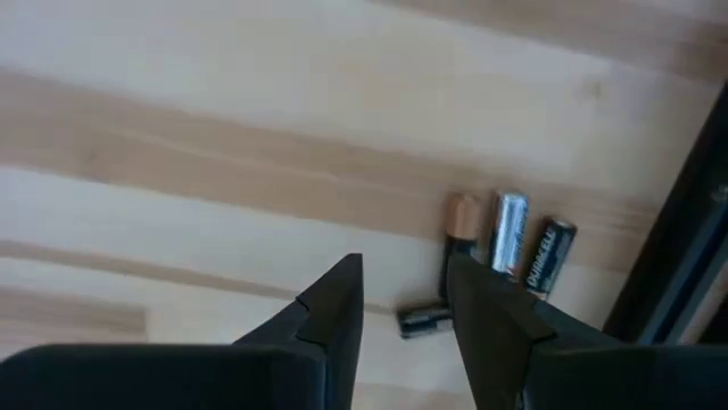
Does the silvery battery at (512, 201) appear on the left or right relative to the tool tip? Right.
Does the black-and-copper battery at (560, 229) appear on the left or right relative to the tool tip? Right.
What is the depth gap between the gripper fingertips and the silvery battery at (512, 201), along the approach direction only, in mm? Approximately 52 mm.
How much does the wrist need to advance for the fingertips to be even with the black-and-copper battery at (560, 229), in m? Approximately 0.054 m.
